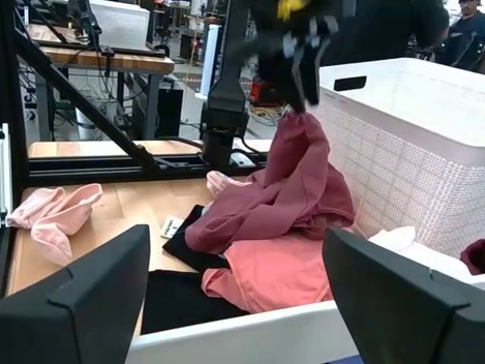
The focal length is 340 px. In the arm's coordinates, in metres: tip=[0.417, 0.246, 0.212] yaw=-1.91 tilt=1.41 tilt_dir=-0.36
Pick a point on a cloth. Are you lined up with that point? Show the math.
Cloth: at (295, 196)
Going straight down, the gripper lands: below the picture
Gap right in the picture ≈ 0.106 m
Gap up in the picture ≈ 0.255 m
Picture right, in the arm's axes = (cos(yaw), sin(yaw)) = (cos(-1.91), sin(-1.91)) = (-0.333, -0.943)
Picture up, in the arm's axes = (-sin(yaw), cos(yaw)) = (0.943, -0.333)
Move = gap right × picture right + gap up × picture up = 0.106 × (-0.333, -0.943) + 0.255 × (0.943, -0.333) = (0.205, -0.185) m
Target = tip + move = (0.417, 0.246) + (0.205, -0.185) = (0.622, 0.061) m
Distance to move = √(0.205² + (-0.185)²) = 0.276 m
Lined up (within 0.02 m)? 0.276 ≥ 0.02, so no
